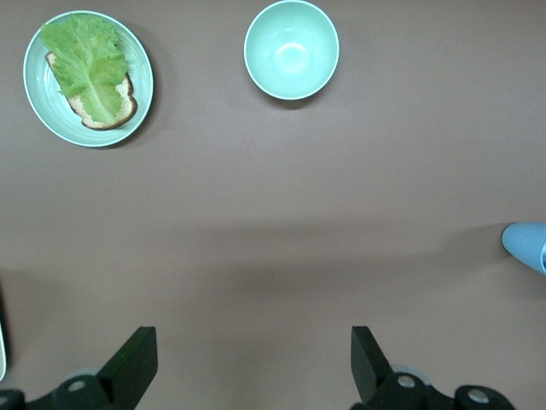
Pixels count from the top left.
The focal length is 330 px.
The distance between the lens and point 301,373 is 0.603 m.
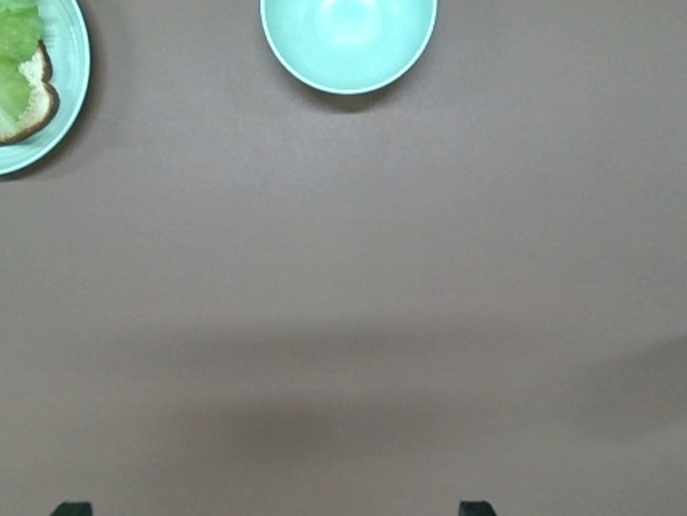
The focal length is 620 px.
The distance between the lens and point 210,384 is 0.556 m.
